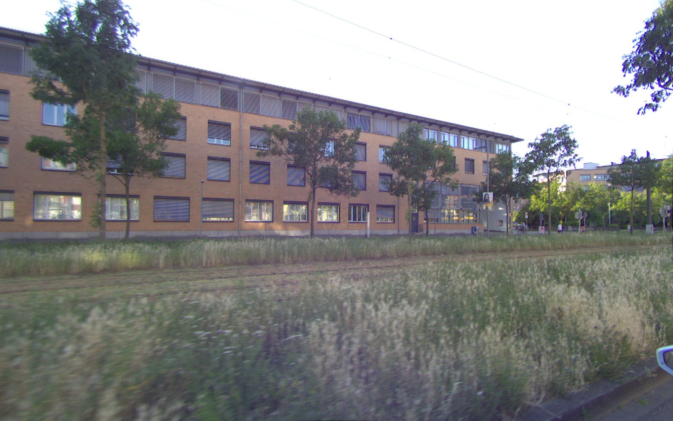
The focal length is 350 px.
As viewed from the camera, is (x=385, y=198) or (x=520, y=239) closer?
(x=520, y=239)

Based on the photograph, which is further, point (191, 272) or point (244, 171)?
point (244, 171)

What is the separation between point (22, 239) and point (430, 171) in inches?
1277

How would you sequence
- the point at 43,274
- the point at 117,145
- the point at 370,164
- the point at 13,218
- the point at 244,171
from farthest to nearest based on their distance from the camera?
the point at 370,164
the point at 244,171
the point at 13,218
the point at 117,145
the point at 43,274

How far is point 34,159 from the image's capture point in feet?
80.7

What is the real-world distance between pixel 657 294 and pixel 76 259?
12.5 m

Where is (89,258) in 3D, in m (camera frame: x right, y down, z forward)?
(-6.65, 1.16, 9.21)

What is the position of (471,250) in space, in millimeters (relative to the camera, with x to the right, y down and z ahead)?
(6339, 1714, 16474)

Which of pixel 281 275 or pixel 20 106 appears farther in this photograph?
pixel 20 106

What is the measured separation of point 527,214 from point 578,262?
6476cm

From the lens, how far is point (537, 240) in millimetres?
19529

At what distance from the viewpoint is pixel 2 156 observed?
79.5 feet

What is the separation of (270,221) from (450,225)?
978 inches

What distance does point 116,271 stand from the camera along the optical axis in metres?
9.24

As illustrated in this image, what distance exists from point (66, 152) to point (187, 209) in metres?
11.4

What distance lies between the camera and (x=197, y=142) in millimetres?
30050

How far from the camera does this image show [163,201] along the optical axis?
28886 mm

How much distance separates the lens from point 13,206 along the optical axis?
78.7 ft

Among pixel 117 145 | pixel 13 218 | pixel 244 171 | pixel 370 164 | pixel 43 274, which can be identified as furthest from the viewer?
pixel 370 164

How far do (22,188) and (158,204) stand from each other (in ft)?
28.0

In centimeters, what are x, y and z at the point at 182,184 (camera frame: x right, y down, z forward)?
(-1331, -238, 2942)

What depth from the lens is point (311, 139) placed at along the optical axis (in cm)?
2921

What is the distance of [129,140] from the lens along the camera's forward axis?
60.9 feet
